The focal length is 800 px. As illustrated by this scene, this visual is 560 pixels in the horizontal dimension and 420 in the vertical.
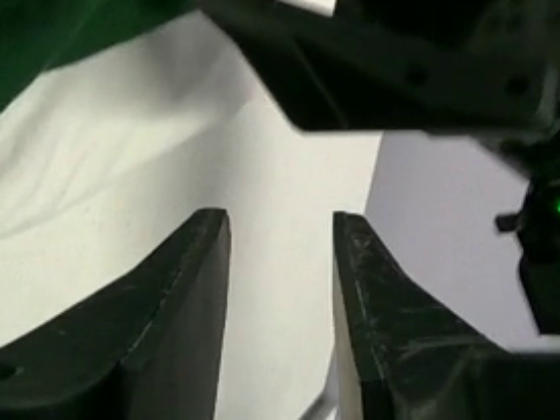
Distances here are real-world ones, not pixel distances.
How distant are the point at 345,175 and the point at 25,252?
486 mm

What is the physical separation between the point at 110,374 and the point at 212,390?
0.063m

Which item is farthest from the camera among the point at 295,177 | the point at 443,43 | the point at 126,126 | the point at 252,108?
the point at 295,177

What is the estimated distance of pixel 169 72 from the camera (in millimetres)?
334

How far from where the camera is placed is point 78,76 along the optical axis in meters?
0.281

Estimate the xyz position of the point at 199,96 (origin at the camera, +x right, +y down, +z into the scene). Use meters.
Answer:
(-0.037, -0.053, 0.370)

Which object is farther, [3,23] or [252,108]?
[252,108]

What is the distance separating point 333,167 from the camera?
2.341 ft

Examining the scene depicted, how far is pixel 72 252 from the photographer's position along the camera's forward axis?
347 mm

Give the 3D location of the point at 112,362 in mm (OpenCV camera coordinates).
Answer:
(-16, 15, 81)

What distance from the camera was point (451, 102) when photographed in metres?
0.259

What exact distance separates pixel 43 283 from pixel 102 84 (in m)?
0.091

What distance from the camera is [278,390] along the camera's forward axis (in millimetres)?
751

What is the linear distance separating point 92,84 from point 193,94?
7.8cm

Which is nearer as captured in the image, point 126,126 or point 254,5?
point 254,5

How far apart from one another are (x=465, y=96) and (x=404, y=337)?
7.24 inches

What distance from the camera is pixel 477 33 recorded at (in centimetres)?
27.9

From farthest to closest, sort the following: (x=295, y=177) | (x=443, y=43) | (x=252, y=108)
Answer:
(x=295, y=177) → (x=252, y=108) → (x=443, y=43)

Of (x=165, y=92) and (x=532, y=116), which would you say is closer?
(x=532, y=116)

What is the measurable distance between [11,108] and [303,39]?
9.7 cm

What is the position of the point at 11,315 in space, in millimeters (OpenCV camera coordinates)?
(-105, 41, 318)

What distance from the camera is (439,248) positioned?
95.4 cm

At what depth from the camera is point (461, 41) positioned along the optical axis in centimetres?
28.2
